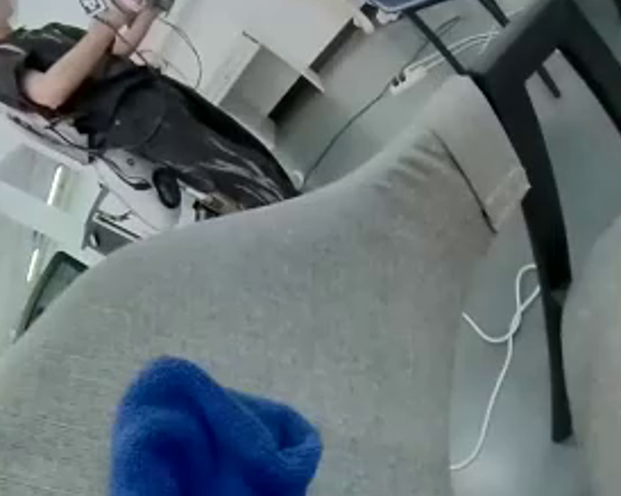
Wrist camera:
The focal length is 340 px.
how far away is the point at (98, 218) from the camera in this shot
Don't use digits. Answer: ninety-nine inches
how far away is the point at (53, 397) from the camera in this shot
Don't use digits. Answer: four inches
how far away is the point at (159, 268) from the camera in this shot
Don't use digits. Answer: seven inches
how far away is the point at (345, 472) from the camera in this shot
Don't use digits. Answer: six inches
how far away is the point at (189, 238) from the camera in this shot
Don't use digits. Answer: seven inches
